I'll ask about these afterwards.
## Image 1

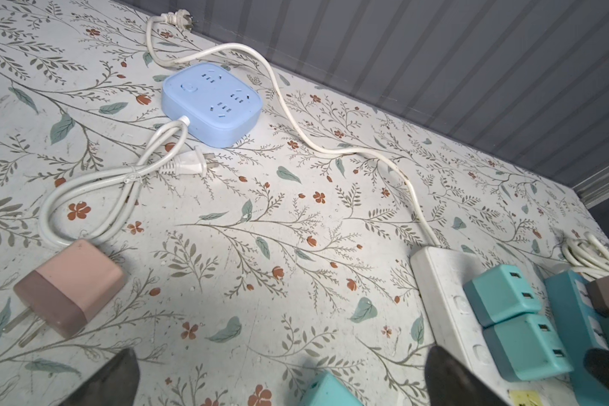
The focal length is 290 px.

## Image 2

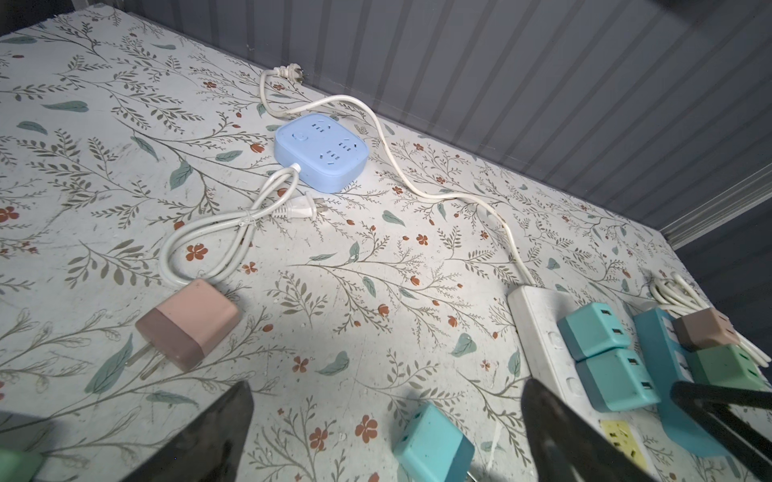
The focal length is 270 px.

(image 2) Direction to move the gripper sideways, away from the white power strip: left.
